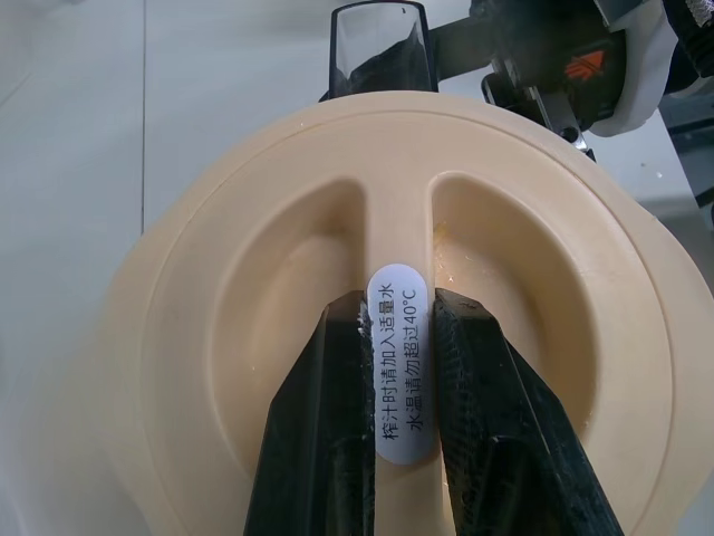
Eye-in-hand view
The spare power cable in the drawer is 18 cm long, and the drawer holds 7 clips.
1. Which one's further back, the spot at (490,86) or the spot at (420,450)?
the spot at (490,86)
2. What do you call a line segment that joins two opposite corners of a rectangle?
It is called a diagonal.
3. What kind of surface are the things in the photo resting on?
They are on a smooth, pale grey-white surface with a thin dark seam line.
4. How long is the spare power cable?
18 cm
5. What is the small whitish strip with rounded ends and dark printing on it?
It is a label printed with Chinese writing.
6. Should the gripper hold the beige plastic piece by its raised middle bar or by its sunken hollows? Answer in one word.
Bar
